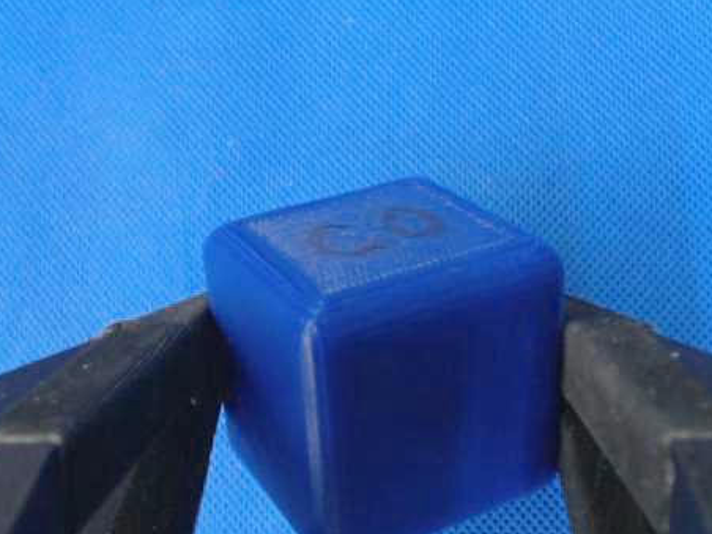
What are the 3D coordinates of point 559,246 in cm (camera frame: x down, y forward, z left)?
(-0.4, 19.0, -3.8)

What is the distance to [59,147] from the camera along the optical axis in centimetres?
21.3

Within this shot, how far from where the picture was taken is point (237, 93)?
0.208m

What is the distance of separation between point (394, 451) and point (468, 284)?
0.022m

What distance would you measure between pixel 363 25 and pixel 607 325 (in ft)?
0.316

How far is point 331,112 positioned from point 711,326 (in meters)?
0.083

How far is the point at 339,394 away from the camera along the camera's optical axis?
0.381ft

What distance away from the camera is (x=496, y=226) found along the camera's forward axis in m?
0.134

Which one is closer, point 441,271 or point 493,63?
point 441,271

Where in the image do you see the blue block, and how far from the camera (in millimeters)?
(385, 364), 118 millimeters

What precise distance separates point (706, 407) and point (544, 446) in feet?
0.122

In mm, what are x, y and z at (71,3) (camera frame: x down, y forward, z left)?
(-56, 219, 60)

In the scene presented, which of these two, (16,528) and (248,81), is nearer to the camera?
(16,528)

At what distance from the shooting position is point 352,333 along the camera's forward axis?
0.114 metres

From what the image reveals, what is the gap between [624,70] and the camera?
195 millimetres

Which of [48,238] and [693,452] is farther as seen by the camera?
[48,238]

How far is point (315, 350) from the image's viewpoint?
114 millimetres

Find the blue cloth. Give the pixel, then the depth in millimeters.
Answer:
[596, 73], 196 millimeters

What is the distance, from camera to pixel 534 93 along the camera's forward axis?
19.7 cm
